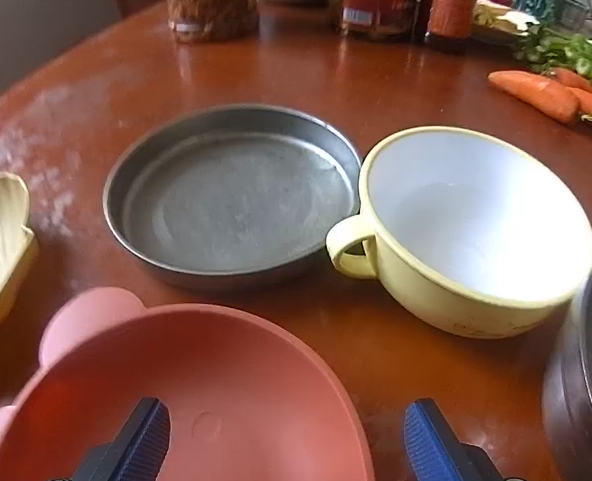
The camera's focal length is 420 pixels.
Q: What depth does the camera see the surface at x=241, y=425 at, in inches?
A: 5.6
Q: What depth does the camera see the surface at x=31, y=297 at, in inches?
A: 7.4
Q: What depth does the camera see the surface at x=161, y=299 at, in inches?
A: 7.4
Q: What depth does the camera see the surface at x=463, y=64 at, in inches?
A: 15.0
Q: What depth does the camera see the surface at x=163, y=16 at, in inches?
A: 18.9
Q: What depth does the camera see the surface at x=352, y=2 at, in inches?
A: 14.9
